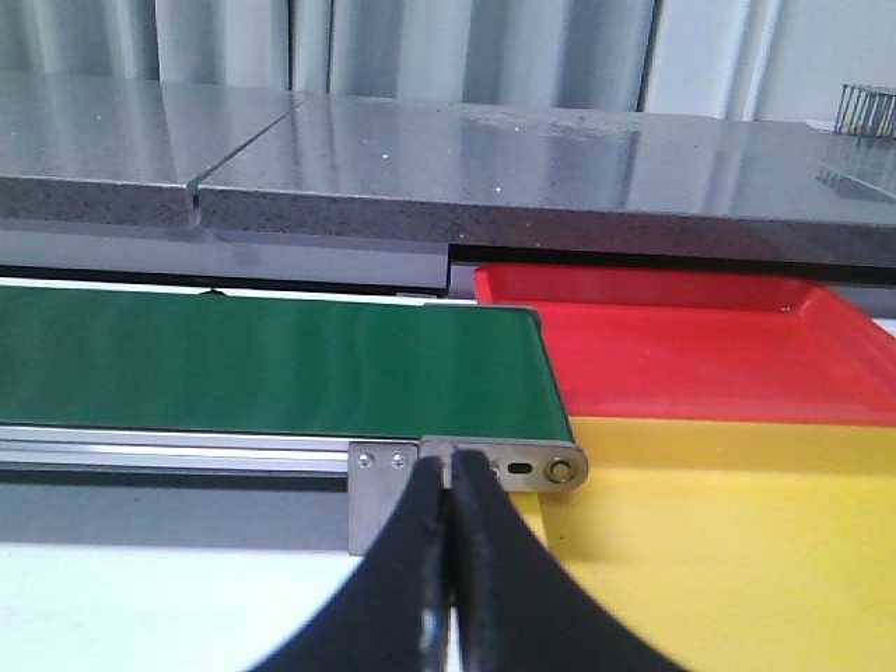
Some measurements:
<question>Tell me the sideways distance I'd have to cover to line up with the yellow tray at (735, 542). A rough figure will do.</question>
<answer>Taken left-right from the claw, the yellow tray at (735, 542) is located 0.15 m to the right.</answer>
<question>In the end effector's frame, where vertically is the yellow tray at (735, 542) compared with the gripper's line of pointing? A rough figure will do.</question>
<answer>In the eye-in-hand camera, the up/down gap between the gripper's aim and the yellow tray at (735, 542) is 0.17 m down.</answer>
